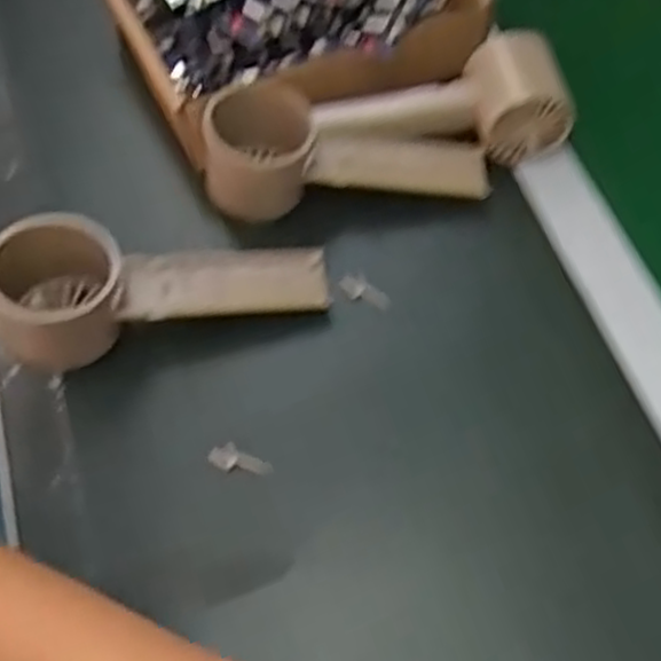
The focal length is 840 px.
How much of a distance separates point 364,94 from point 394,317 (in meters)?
0.130

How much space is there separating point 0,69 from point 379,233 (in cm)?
27.4

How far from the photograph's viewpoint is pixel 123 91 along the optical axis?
1.833ft

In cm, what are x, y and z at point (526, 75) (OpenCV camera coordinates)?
(11.5, -15.0, 47.5)

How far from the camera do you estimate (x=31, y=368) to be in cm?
44.0

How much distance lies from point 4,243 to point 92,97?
17.3 centimetres

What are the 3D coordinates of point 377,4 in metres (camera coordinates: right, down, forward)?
(0.028, -0.189, 0.477)

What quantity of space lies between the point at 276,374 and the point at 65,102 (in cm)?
24.0

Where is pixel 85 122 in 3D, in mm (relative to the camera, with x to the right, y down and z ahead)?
(-154, -135, 560)

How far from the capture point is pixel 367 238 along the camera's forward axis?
0.476 metres

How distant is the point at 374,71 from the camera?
0.474 meters

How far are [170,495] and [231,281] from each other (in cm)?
11.9

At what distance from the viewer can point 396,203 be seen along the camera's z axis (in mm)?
475

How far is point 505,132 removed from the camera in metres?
0.473

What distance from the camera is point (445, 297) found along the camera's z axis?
46.4 cm

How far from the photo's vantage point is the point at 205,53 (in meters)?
0.497

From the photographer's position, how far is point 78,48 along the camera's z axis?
1.863ft

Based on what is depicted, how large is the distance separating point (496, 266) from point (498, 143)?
0.252 ft
